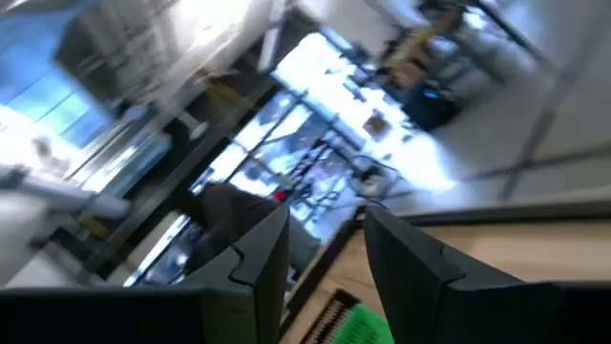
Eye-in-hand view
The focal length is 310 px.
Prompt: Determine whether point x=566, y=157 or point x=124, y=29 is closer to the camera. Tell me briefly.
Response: point x=566, y=157

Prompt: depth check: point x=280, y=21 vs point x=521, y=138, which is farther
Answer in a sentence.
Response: Point x=280, y=21 sits farther back.

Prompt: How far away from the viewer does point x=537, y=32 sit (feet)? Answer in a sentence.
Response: It's 8.6 feet away.

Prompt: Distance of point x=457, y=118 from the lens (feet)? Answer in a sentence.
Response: That's 9.7 feet.

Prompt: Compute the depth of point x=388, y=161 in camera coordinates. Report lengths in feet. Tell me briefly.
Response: Around 11.3 feet.

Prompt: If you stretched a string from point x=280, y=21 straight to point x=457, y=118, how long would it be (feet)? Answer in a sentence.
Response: I get 8.2 feet.

